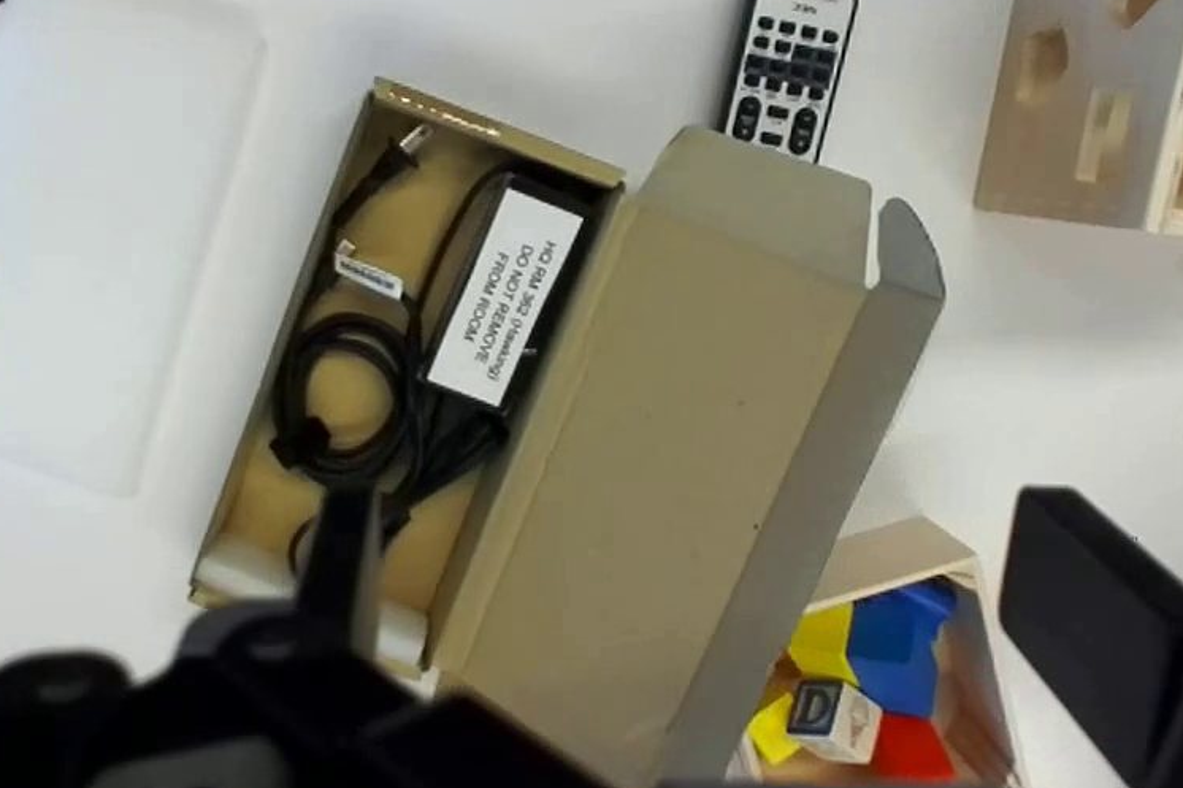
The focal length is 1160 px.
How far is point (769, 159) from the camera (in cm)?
48.8
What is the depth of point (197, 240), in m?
0.566
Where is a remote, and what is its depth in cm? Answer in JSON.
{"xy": [793, 62], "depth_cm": 54.3}
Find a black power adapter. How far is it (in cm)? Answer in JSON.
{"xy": [508, 297], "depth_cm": 54.6}
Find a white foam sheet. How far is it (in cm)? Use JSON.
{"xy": [81, 219], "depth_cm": 56.2}
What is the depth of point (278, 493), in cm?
59.0
